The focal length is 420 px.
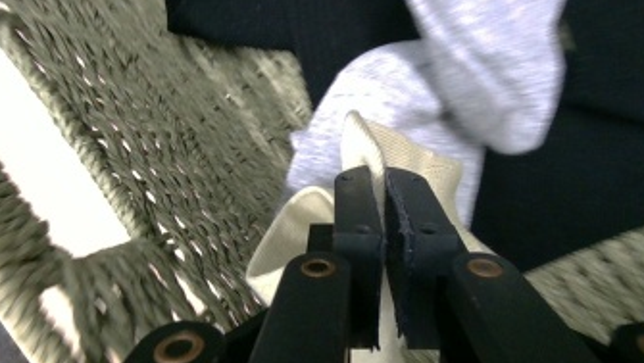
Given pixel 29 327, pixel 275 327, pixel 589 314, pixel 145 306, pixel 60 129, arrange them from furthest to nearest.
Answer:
pixel 589 314, pixel 60 129, pixel 145 306, pixel 29 327, pixel 275 327

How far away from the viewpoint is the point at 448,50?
4.93 inches

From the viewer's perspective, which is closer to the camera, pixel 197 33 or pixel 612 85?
pixel 612 85

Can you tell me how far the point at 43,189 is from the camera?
10.9 cm

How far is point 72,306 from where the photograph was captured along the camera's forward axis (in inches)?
3.71

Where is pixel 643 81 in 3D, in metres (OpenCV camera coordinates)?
(0.119, -0.037, 0.148)

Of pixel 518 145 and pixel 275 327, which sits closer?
pixel 275 327

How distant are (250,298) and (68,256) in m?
0.073

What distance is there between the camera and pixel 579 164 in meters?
0.159

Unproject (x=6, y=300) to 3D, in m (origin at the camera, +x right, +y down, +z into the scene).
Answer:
(-0.063, 0.024, 0.085)

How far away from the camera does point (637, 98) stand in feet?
0.489

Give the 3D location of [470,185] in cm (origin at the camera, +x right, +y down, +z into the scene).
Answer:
(5.8, 0.1, 16.0)

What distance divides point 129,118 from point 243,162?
0.051m

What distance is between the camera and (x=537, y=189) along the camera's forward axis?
0.536 ft

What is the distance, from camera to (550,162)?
0.528ft

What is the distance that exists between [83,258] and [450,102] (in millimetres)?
119

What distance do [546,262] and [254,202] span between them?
5.11 inches

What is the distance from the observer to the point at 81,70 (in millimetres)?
160

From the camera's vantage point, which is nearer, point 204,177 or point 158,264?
point 158,264

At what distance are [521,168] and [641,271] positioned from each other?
0.066 meters

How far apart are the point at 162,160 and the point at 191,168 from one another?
18 millimetres

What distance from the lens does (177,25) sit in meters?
0.175

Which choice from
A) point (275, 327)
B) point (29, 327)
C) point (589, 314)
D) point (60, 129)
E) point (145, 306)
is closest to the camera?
point (275, 327)
